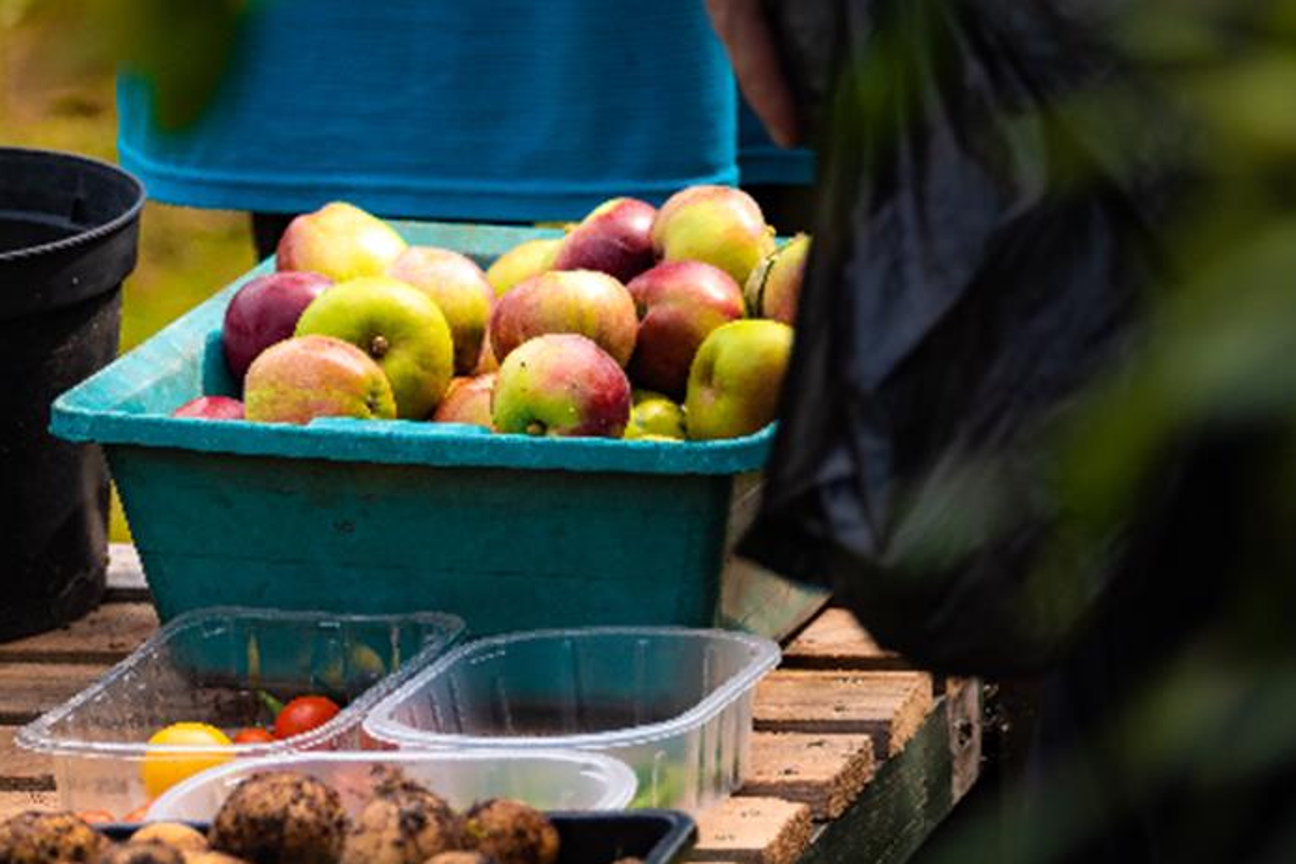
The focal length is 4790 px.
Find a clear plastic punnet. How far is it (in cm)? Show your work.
Pixel: (431, 773)
Endpoints: (148, 812), (636, 777)
Size in pixels = √((636 - 148)² + (812 - 777)²) = 489 px
Real size ≈ 20.3 cm
Depth = focal length × real size / size in pixels = 4790 × 20.3 / 489 = 198.8 cm
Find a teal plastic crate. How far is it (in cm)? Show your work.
Pixel: (414, 504)
Endpoints: (51, 427), (756, 578)
Size in pixels = √((756 - 51)² + (578 - 427)²) = 721 px
Real size ≈ 32.7 cm
Depth = focal length × real size / size in pixels = 4790 × 32.7 / 721 = 217.2 cm
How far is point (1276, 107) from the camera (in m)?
1.148
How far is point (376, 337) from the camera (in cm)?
223.7
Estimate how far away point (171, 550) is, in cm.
222.1
